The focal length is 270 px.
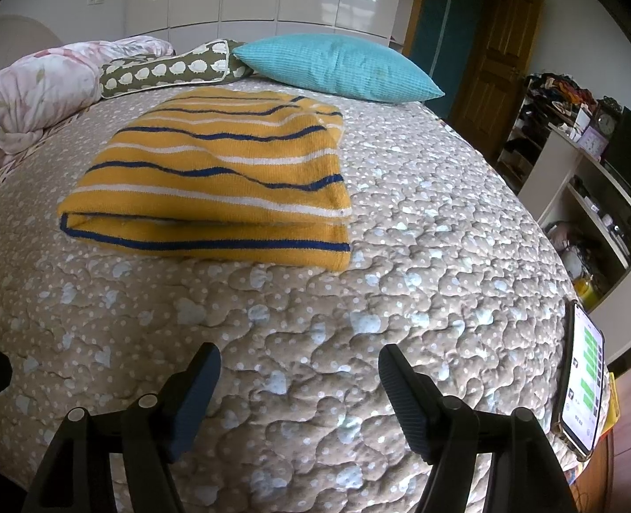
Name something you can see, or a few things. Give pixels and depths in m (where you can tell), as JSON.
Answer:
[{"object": "bed", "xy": [414, 244], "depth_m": 0.205}, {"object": "wooden door", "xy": [493, 59]}]

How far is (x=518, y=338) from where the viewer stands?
15.5cm

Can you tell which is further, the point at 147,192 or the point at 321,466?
the point at 147,192

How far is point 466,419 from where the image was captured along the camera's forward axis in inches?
2.38

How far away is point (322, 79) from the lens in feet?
1.516

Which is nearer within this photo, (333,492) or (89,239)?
(333,492)

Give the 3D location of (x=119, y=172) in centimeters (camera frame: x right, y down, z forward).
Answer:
(-12.9, -5.9, 14.0)

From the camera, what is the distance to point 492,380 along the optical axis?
13.2cm

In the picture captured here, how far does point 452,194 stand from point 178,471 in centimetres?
33.7

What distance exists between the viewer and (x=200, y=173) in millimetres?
155

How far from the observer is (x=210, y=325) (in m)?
0.132

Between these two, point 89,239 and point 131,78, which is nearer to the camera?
point 89,239

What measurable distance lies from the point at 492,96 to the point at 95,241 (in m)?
2.910

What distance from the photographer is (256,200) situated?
0.154 m

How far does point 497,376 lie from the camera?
13.4 centimetres

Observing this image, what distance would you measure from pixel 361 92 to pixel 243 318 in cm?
51.8

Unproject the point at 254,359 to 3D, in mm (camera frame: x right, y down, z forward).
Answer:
(-30, 51, 125)

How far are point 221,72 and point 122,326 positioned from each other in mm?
575
